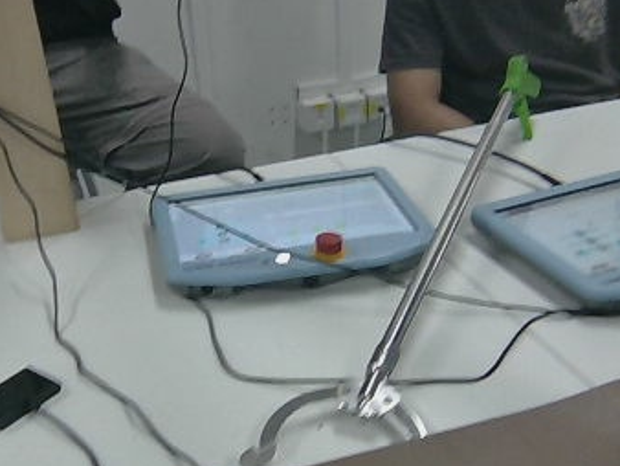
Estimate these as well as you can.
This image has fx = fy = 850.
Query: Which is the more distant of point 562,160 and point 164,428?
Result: point 562,160
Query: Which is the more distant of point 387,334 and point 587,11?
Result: point 587,11
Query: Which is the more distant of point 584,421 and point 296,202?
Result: point 296,202
